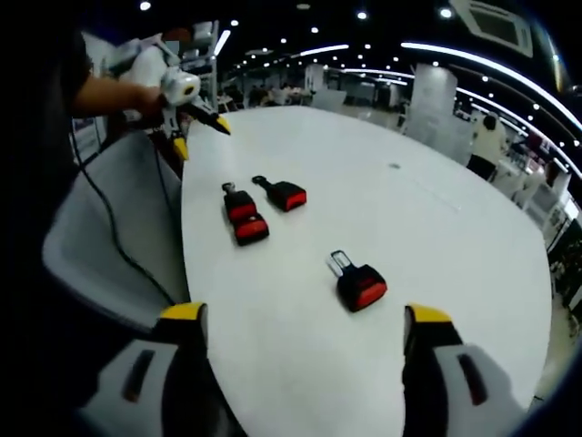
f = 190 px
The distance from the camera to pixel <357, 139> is 770 mm.
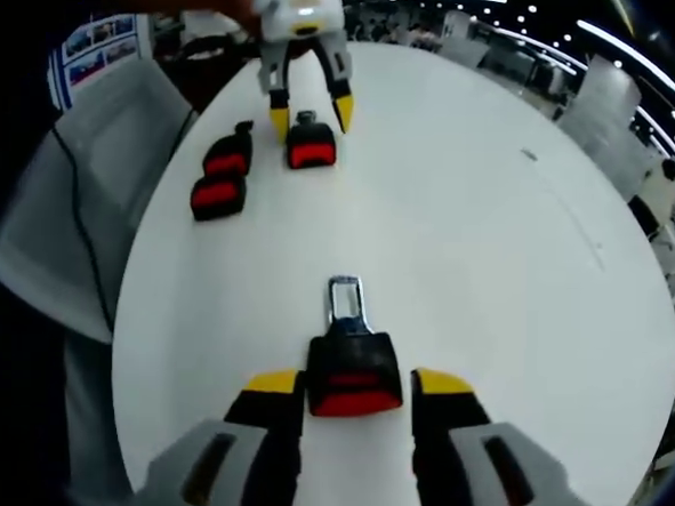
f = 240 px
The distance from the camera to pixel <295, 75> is 499 mm.
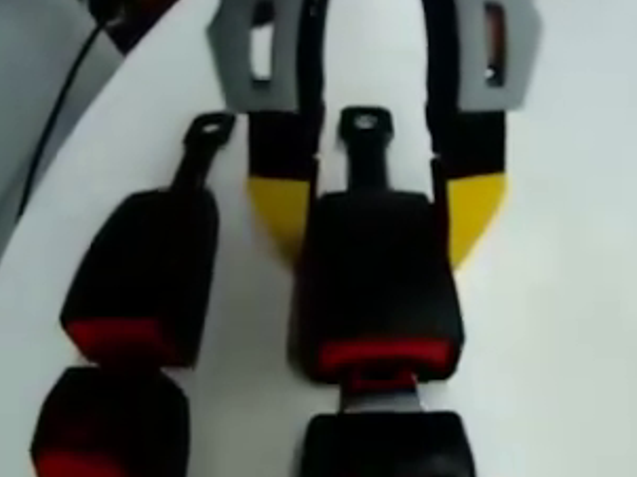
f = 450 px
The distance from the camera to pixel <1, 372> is 160 mm.
